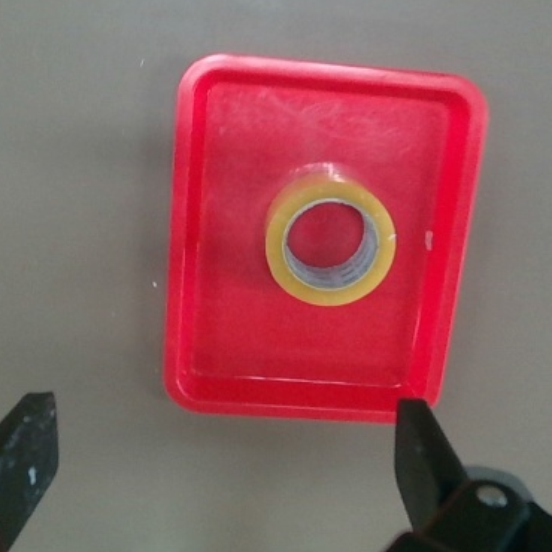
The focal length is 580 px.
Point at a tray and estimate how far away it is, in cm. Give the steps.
Location: (237, 139)
Edges: (306, 418), (335, 66)
Span in the image = √((335 − 306)² + (418 − 66)²) = 353 px
Physical span ≈ 33.3 cm
Distance = focal length × physical span ÷ span in the image = 580 × 33.3 ÷ 353 = 54.7 cm
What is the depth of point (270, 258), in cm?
51.2
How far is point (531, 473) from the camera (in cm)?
61.1
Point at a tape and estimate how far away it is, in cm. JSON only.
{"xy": [333, 234], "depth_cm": 54.6}
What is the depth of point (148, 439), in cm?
58.8
